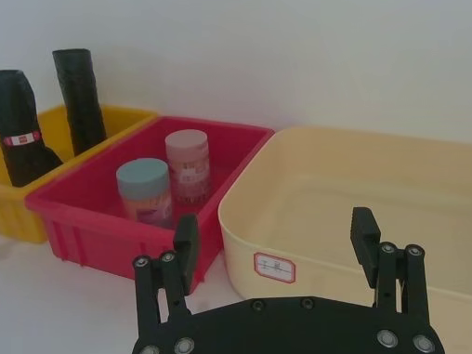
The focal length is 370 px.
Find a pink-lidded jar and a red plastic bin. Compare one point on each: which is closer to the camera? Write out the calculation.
Pink-lidded jar: pixel (188, 150), depth ≈ 41.1 cm
Red plastic bin: pixel (90, 232), depth ≈ 32.2 cm
Comparison: 32.2 < 41.1
Closer: red plastic bin
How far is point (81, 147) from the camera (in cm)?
50.8
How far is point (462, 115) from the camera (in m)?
0.42
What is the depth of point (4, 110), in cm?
38.1
